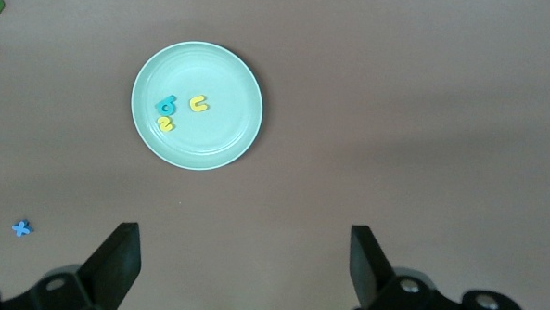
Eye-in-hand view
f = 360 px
gripper advance to level with the blue plate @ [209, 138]: 406 millimeters.
L/R of the blue plate w.r.t. gripper: Left.
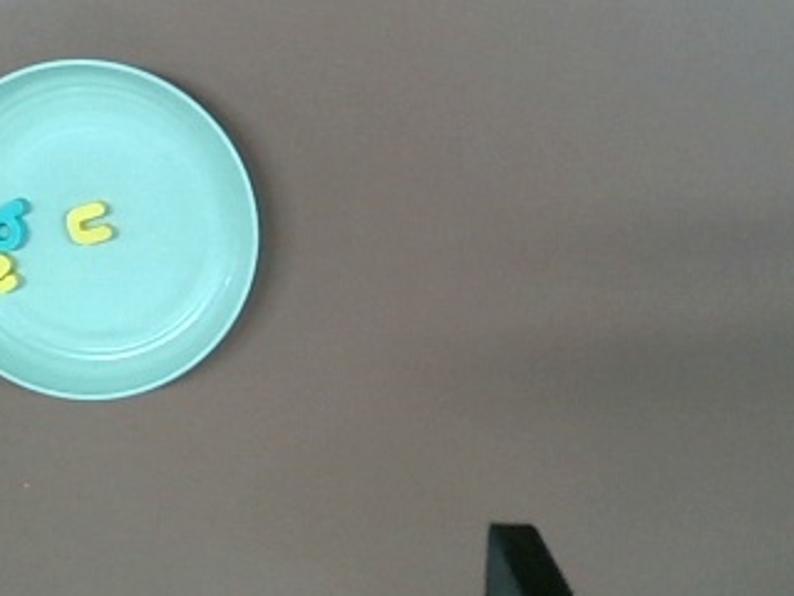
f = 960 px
gripper advance to level with the blue plate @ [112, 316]: 410 millimeters.
L/R of the blue plate w.r.t. gripper: Left.
